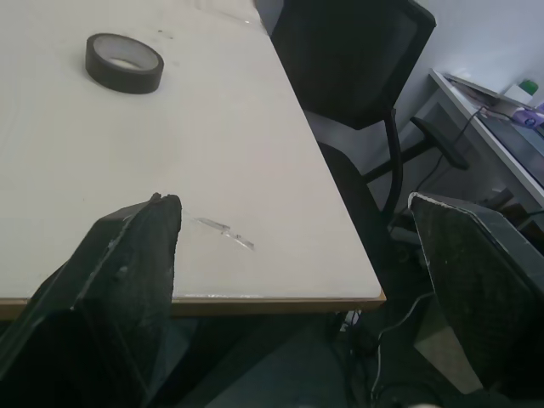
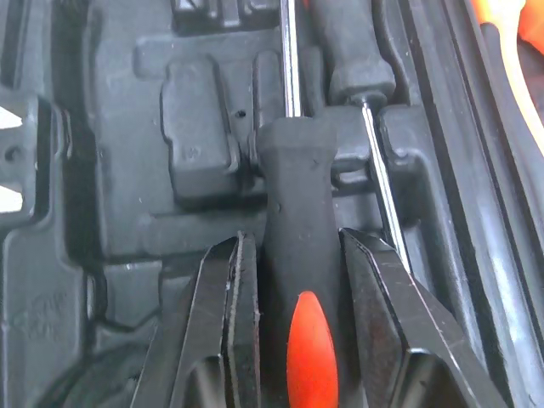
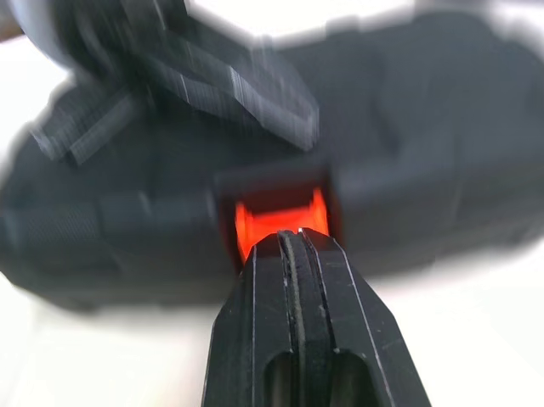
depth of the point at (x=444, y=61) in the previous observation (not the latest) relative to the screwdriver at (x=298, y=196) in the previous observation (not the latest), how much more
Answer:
It's 3 cm deeper.
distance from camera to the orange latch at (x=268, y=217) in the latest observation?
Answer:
I'd say 10 cm.
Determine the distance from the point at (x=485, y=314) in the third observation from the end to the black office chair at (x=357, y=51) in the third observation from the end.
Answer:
It comes to 93 cm.
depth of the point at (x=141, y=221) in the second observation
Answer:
Close to 12 cm.
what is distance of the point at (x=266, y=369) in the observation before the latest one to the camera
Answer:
Estimated at 7 cm.
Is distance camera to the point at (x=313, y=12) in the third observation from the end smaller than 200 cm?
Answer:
yes
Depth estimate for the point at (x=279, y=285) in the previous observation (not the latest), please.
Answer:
I'd estimate 8 cm.
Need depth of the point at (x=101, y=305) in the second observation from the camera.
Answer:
Depth: 11 cm.
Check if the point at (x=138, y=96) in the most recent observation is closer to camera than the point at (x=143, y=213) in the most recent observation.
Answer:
no
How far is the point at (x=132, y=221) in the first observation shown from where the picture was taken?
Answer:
The point at (x=132, y=221) in the first observation shown sits about 7 cm away.
